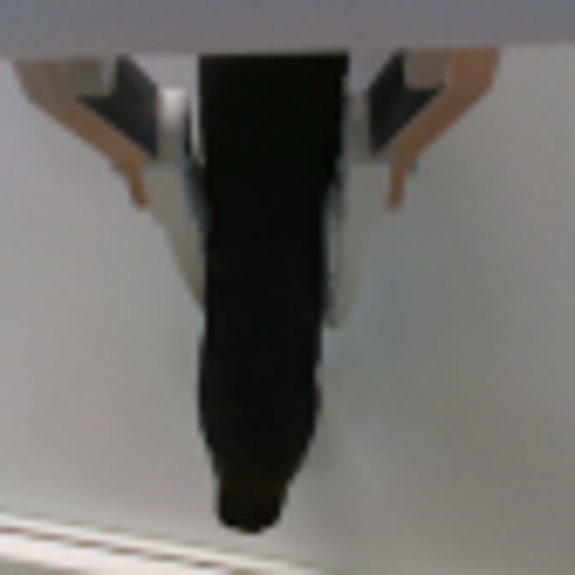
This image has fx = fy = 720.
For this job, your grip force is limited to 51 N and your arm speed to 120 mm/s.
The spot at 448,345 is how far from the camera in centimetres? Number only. 25
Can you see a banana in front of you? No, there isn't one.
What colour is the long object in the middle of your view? Black, or very dark
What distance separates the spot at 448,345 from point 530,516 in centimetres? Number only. 8
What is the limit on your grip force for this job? 51 N
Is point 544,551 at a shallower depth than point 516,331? No.
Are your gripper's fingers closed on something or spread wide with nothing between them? They appear to be closed on a long object between them.
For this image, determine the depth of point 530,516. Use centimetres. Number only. 28
